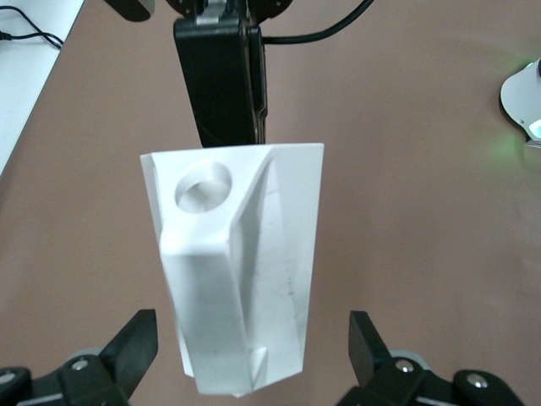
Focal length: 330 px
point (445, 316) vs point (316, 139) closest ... point (445, 316)
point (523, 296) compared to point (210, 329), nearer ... point (210, 329)
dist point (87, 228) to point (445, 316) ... 63.7 centimetres
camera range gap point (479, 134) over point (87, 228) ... 10.1 centimetres
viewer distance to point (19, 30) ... 68.4 centimetres
